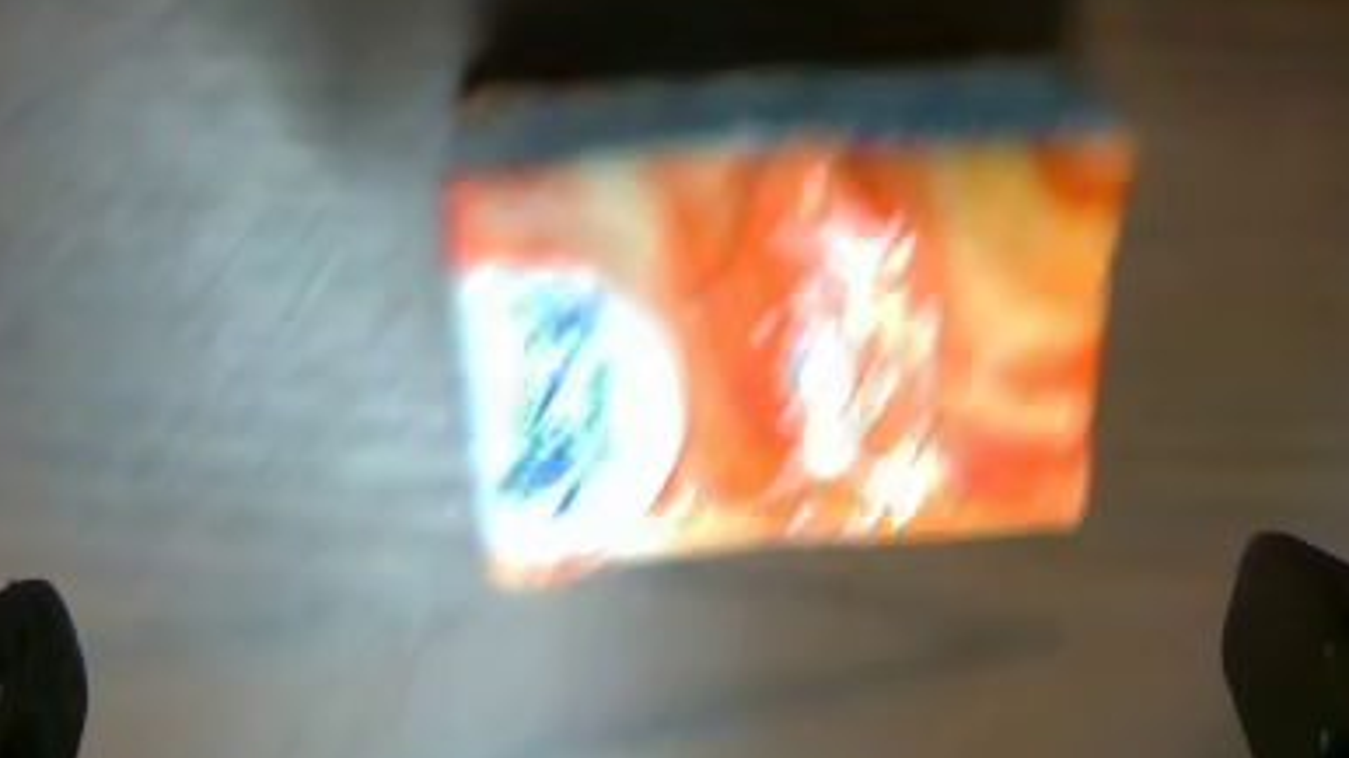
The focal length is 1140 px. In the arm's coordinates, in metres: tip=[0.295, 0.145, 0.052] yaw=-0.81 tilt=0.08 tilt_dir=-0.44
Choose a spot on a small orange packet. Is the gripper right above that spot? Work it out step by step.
Small orange packet: pixel (781, 256)
Where the gripper would land: (601, 431)
Offset right in the image: about 0.019 m
Offset up in the image: about 0.022 m
Image right, in the arm's axes = (cos(yaw), sin(yaw)) = (cos(-0.81), sin(-0.81)) = (0.689, -0.724)
Image up, in the arm's axes = (-sin(yaw), cos(yaw)) = (0.724, 0.689)
Move = offset right * image right + offset up * image up = 0.019 * (0.689, -0.724) + 0.022 * (0.724, 0.689) = (0.029, 0.001) m
Target = tip + move = (0.295, 0.145) + (0.029, 0.001) = (0.324, 0.146) m
Length of the move = sqrt(0.029^2 + 0.001^2) = 0.029 m
Lined up (within 0.02 m)? 0.029 >= 0.02, so no
